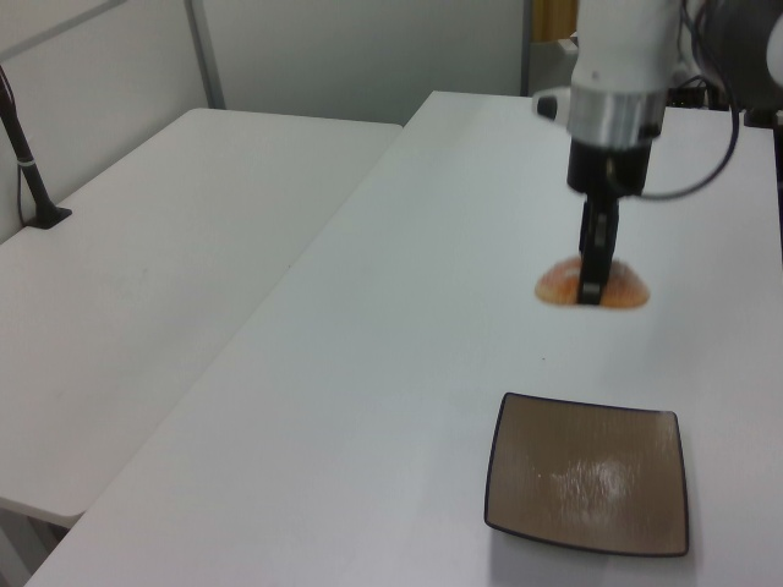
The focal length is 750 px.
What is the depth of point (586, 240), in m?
0.712
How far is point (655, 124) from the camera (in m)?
0.679
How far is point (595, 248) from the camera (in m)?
0.714
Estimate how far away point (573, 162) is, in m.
0.724
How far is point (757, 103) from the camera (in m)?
0.609
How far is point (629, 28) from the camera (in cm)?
62.7
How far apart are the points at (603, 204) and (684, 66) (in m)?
0.141
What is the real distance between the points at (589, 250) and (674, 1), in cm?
22.7
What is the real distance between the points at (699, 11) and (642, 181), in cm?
15.9
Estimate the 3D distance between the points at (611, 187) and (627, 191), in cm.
1.7
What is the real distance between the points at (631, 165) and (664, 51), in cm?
10.5
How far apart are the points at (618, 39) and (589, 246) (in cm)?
18.8
